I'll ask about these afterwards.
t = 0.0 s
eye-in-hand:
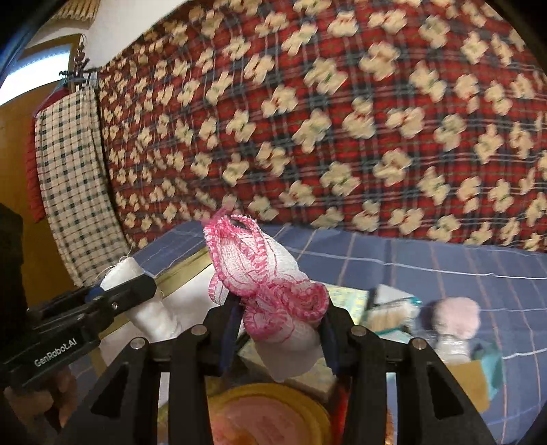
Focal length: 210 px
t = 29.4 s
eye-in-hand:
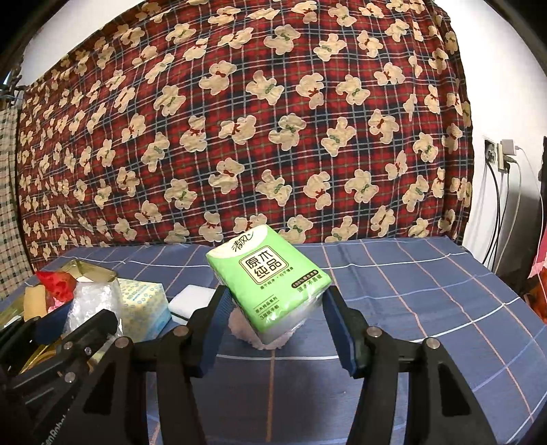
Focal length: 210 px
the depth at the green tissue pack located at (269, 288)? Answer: It's roughly 0.108m from the lens.
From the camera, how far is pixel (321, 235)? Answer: Depth: 0.457m.
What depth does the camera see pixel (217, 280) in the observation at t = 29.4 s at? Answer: Roughly 0.327m from the viewpoint.
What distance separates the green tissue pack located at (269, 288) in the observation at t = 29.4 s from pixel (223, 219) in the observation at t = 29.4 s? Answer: Straight line: 0.358m.
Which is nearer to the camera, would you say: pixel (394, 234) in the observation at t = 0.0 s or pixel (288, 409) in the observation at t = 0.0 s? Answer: The nearer one is pixel (288, 409) in the observation at t = 0.0 s.
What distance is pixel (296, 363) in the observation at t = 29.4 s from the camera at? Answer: It's about 0.178m away.
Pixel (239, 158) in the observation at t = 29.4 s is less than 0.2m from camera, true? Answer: no
